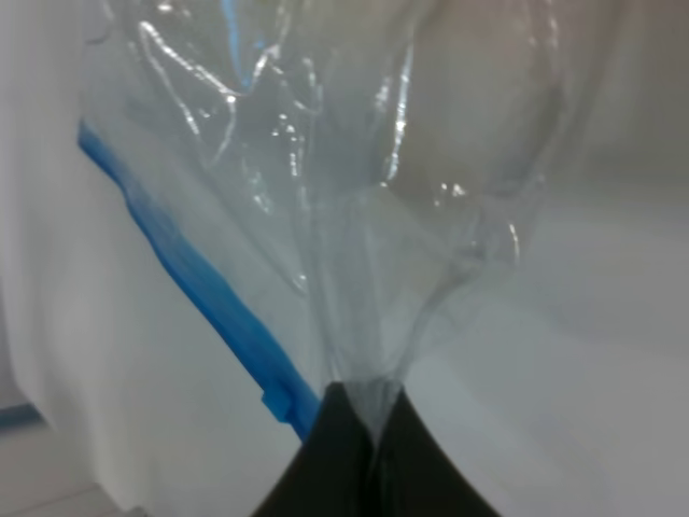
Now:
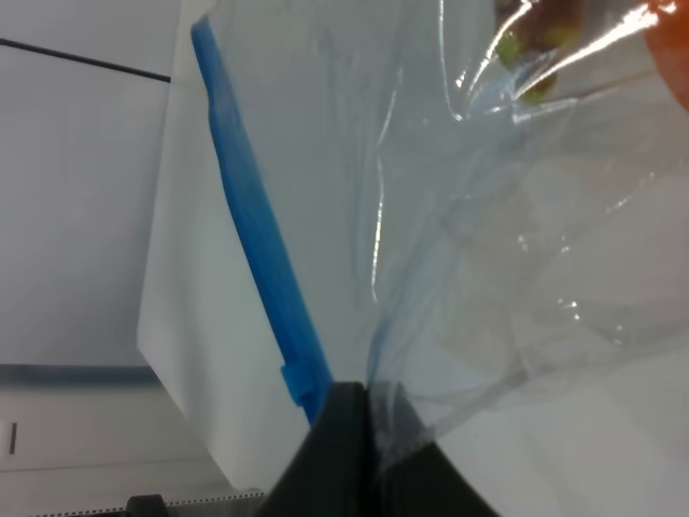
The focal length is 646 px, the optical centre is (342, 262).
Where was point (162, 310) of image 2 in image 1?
[23, 342]
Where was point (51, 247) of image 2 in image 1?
out of view
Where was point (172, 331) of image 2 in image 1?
[37, 362]
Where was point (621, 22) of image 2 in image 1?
out of view
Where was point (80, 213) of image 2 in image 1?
out of view
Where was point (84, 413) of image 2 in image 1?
out of view
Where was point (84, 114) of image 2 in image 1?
out of view
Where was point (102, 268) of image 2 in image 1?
out of view
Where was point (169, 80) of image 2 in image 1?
out of view
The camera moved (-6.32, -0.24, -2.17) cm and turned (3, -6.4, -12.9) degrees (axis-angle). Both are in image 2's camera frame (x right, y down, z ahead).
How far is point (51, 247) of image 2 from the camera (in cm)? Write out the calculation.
In image 1: out of view, so can't triangulate
Depth ≈ 74.5 cm
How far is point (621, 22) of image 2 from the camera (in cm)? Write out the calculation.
In image 1: out of view, so can't triangulate
Depth ≈ 24.6 cm
